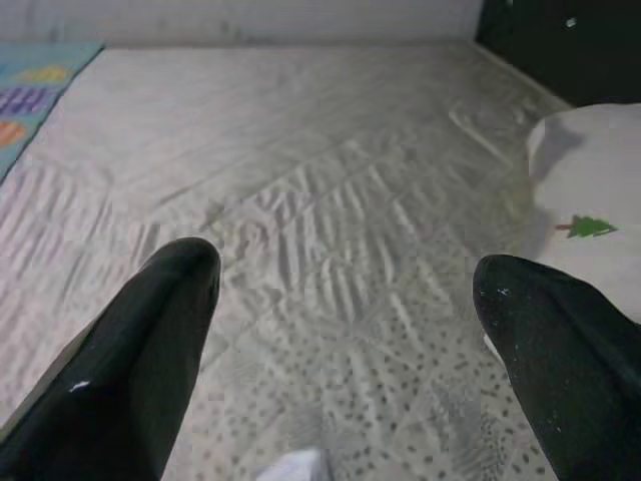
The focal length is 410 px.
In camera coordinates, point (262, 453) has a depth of 37.9 centimeters.
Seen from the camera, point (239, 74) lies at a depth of 106.5 centimeters.
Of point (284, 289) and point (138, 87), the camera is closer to point (284, 289).
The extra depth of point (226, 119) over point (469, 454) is 49.1 centimeters.
